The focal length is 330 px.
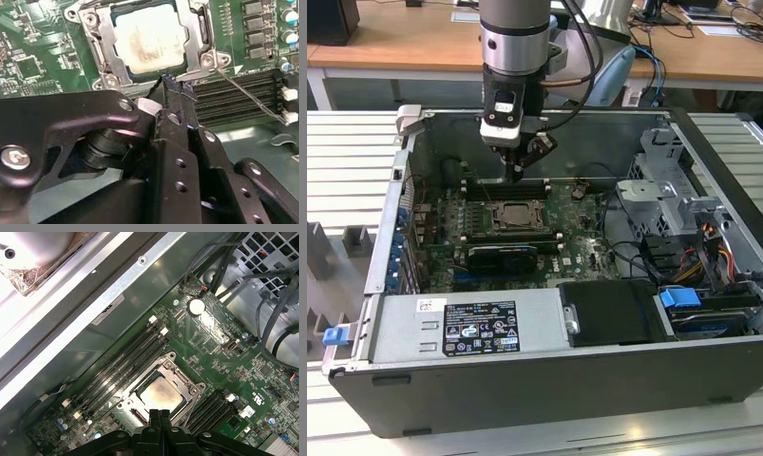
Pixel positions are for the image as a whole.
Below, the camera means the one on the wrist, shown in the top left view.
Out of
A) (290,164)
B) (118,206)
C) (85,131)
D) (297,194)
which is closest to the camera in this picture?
(118,206)

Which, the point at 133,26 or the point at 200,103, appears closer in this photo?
the point at 133,26

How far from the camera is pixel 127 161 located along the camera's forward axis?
11.2 centimetres

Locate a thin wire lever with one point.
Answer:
(260, 106)

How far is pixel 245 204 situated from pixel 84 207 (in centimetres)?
4.3

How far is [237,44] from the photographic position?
22.6cm

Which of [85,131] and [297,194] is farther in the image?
[297,194]

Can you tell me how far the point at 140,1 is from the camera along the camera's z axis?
0.207m

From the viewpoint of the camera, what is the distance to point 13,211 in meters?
0.069

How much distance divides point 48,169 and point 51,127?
15 millimetres

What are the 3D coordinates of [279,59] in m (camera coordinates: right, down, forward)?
(0.092, -0.037, 0.231)

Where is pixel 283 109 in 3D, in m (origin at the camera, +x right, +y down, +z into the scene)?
(0.099, -0.002, 0.241)

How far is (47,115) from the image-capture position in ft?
0.283

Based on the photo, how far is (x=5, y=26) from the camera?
0.221 m

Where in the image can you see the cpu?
(147,42)

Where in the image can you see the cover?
(93, 32)

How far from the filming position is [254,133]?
10.28 inches

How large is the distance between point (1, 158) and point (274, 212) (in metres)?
0.082

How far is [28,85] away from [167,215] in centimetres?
20.4

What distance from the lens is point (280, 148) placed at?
9.51 inches
